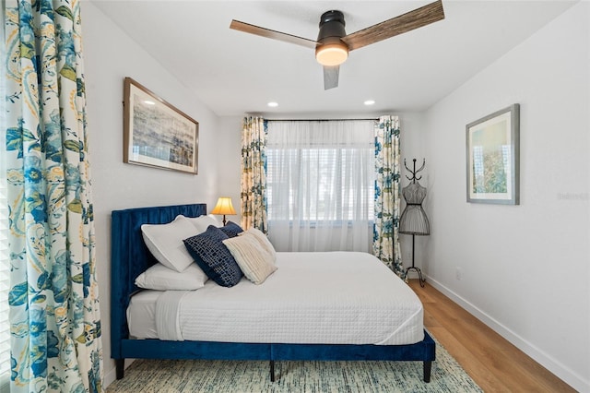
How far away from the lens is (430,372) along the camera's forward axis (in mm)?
1900

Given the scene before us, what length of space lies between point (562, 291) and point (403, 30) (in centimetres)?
212

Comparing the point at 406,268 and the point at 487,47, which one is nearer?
the point at 487,47

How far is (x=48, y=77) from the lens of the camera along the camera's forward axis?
4.25 feet

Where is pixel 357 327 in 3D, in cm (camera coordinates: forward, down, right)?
(188, 88, 42)

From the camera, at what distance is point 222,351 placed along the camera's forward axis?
1.90m

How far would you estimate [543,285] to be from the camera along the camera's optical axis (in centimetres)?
213

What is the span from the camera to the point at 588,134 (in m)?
1.82

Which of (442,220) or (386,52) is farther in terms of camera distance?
(442,220)

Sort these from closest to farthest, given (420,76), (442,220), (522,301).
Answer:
(522,301), (420,76), (442,220)

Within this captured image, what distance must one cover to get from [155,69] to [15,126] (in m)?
1.59

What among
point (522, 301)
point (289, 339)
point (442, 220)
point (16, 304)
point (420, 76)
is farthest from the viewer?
point (442, 220)

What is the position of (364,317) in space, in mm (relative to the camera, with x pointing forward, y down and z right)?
(1878, 822, 472)

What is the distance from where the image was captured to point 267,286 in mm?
2131

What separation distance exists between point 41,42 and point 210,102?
8.34ft

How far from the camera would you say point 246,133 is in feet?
14.0

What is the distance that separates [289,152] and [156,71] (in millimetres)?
2154

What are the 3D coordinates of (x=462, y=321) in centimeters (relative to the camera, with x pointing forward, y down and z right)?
(284, 128, 171)

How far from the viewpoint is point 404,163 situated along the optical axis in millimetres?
4289

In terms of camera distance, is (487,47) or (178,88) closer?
(487,47)

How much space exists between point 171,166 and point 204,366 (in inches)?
71.4

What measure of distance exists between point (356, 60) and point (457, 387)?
2.70 meters

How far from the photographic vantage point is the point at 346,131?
429 centimetres
